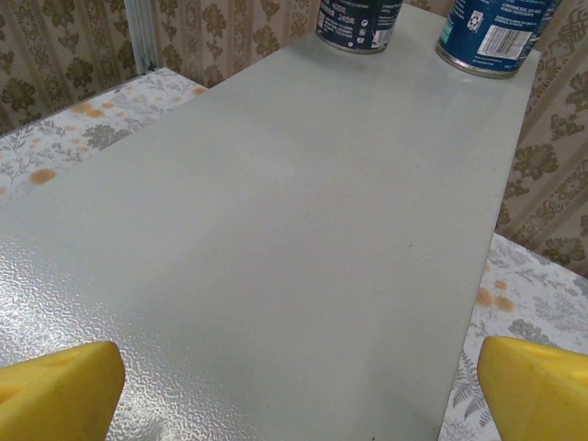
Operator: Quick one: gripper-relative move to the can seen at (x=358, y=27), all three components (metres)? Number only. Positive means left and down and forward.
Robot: -0.056, -0.093, 0.285
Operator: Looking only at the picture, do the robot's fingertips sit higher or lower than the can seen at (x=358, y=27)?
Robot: lower
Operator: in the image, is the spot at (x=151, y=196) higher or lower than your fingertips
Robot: higher
